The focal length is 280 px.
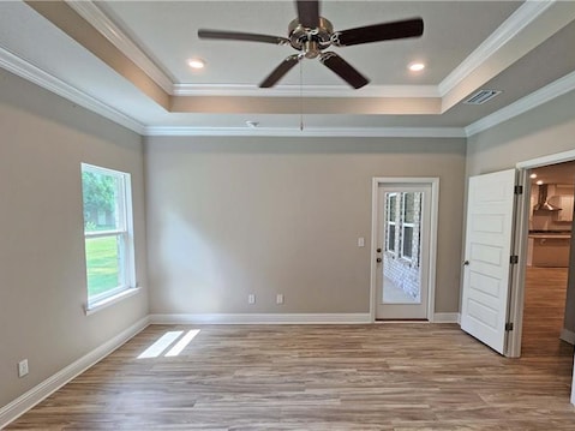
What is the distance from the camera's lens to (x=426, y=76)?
283 centimetres

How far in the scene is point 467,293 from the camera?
357cm

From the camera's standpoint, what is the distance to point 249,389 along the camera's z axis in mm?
2581

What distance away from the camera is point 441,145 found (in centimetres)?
380

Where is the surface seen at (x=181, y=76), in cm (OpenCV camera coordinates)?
(-108, -145, 304)

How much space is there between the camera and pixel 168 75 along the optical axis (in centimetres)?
303

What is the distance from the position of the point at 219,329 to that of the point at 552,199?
954cm

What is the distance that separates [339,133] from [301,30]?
2.42 meters

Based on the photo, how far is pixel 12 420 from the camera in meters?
2.30

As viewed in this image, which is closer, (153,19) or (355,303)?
(153,19)

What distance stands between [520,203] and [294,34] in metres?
2.93

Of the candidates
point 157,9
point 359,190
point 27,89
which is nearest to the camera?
point 157,9

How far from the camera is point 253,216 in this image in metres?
4.04

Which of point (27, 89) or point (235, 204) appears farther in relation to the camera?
point (235, 204)

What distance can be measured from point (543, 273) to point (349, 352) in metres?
6.67

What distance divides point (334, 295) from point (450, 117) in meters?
2.76

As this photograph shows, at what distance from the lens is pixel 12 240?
2316mm

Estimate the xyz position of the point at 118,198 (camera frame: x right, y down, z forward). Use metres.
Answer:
(-2.12, -0.21, 3.76)

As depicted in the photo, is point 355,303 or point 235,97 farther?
point 355,303

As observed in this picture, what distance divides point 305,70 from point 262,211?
76.3 inches

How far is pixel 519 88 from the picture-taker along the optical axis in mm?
2449

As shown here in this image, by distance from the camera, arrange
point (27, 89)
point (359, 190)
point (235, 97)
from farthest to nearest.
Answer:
point (359, 190) → point (235, 97) → point (27, 89)

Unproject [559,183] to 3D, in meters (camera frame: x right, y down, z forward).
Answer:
(7.48, -0.89, 7.23)
